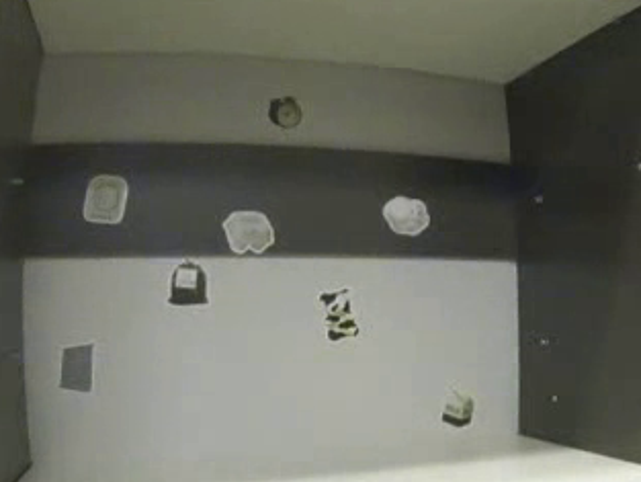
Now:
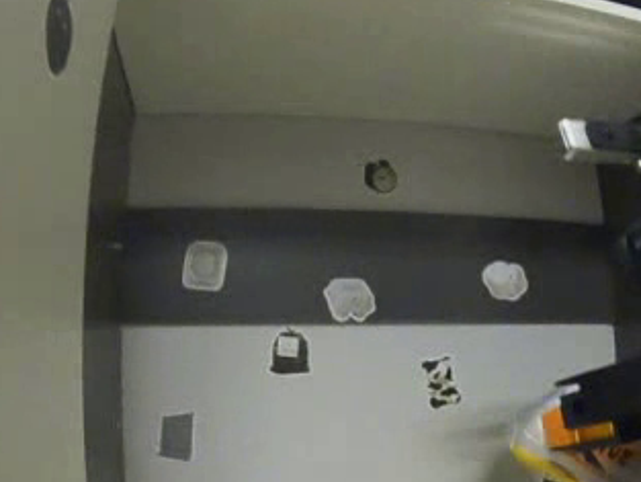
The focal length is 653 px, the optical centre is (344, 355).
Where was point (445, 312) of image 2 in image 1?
[345, 246]
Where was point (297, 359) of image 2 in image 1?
[196, 291]
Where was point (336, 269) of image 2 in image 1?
[237, 202]
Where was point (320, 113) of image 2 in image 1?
[227, 52]
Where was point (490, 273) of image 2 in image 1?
[391, 208]
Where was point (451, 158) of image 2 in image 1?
[357, 97]
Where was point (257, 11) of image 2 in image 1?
out of view
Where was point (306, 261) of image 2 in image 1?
[207, 194]
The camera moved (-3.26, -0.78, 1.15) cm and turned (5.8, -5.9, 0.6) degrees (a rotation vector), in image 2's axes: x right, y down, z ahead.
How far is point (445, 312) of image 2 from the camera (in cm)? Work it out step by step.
Match in image 1: (345, 246)
Lens distortion: too large to triangulate
Depth by eye ≈ 60.5 cm
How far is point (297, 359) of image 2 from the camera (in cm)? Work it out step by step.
Match in image 1: (196, 291)
Lens distortion: too large to triangulate
Depth by eye ≈ 58.2 cm
